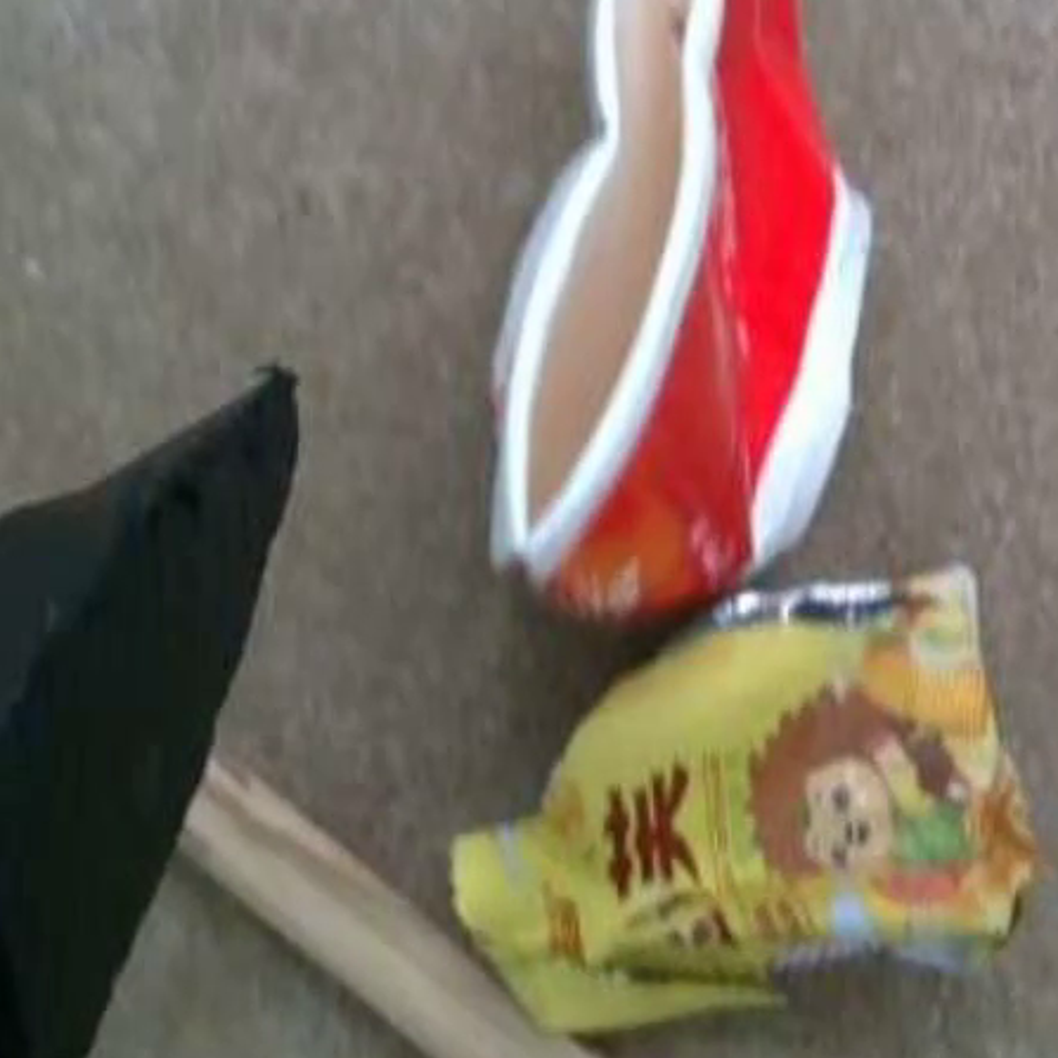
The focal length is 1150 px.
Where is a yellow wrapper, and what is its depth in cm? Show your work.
Position in the image: (789, 794)
Endpoints: (454, 856), (1002, 752)
Apparent size = sqrt((1002 - 454)**2 + (856 - 752)**2) = 558 px
Actual size ~ 10.5 cm
Depth = focal length * actual size / apparent size = 1150 * 10.5 / 558 = 21.6 cm
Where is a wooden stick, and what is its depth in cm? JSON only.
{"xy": [285, 869], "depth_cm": 21.6}
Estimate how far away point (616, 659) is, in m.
0.24
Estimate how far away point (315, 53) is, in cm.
30.2
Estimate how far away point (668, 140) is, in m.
0.18
